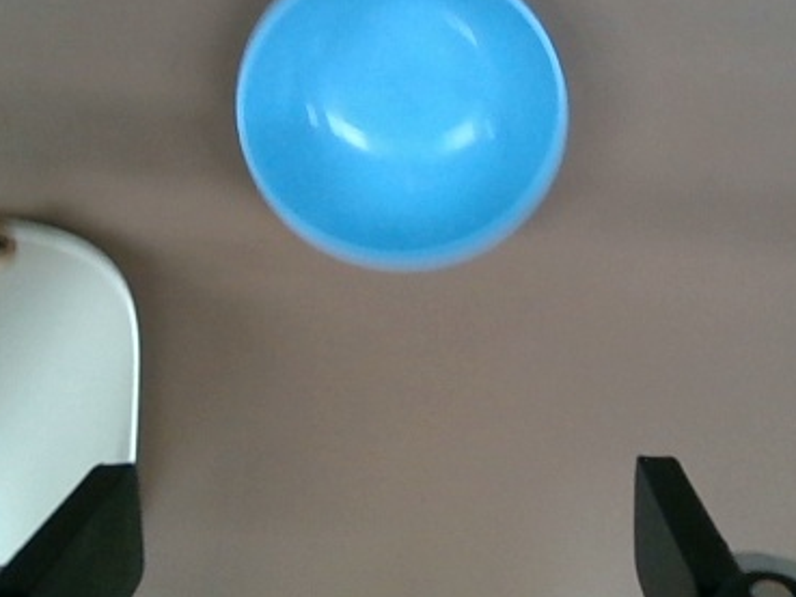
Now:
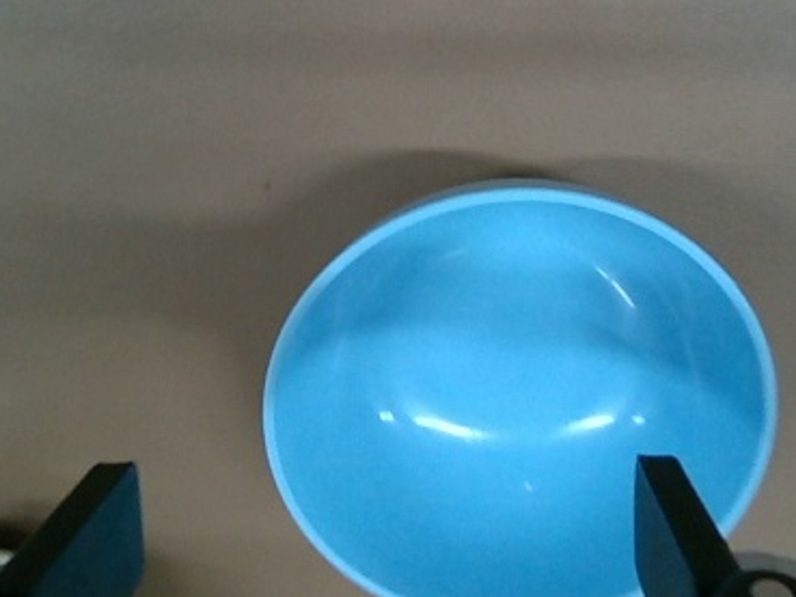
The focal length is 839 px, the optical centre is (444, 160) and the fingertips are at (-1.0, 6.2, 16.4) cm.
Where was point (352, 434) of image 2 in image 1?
[295, 130]
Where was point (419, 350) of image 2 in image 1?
[341, 75]
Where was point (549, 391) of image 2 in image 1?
[427, 111]
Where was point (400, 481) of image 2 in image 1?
[328, 175]
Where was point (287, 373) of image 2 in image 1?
[253, 82]
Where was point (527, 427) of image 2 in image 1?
[413, 140]
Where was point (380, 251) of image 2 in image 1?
out of view
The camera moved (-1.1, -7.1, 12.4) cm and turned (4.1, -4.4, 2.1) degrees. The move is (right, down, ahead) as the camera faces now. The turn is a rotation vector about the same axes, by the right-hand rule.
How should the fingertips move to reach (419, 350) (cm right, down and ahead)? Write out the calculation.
Match in image 1: (341, 75)
Lens distortion: small
Corrected for the turn = (341, 75) rotated by (-4.1, 4.4, -2.1) degrees = (404, 138)
Disparity in y = 138 - 350 = -212 px
Pixels from centre = 138 - 160 = -22 px
Depth = (focal length * move down - pixels from centre * move ahead) / disparity = (839 * (-7.1) - (-22) * 12.4) / (-212) = (-5956.9 - (-272.8)) / (-212) = -5684.1 / (-212) = 26.8 cm
Right of the camera = (x - centre x) * depth / focal length = (419 - 444) * 26.8 / 839 = -0.8 cm
Down from the camera = (y - centre y) * depth / focal length = (350 - 160) * 26.8 / 839 = 6.1 cm
From the fingertips = (right, down, depth) - fingertips = (-0.8, 6.1, 26.8) - (-1.0, 6.2, 16.4) = (0.2, -0.1, 10.4) cm
Between the fingers? no
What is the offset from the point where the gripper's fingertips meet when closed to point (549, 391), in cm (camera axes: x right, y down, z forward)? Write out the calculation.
Match in image 1: (427, 111)
Lens distortion: small
Corrected for the turn = (427, 111) rotated by (-4.1, 4.4, -2.1) degrees = (491, 171)
Disparity in y = 171 - 391 = -220 px
Pixels from centre = 171 - 160 = 11 px
Depth = (focal length * move down - pixels from centre * move ahead) / disparity = (839 * (-7.1) - 11 * 12.4) / (-220) = (-5956.9 - 136.4) / (-220) = -6093.3 / (-220) = 27.7 cm
Right of the camera = (x - centre x) * depth / focal length = (549 - 444) * 27.7 / 839 = 3.5 cm
Down from the camera = (y - centre y) * depth / focal length = (391 - 160) * 27.7 / 839 = 7.6 cm
From the fingertips = (right, down, depth) - fingertips = (3.5, 7.6, 27.7) - (-1.0, 6.2, 16.4) = (4.5, 1.4, 11.3) cm
Between the fingers? no
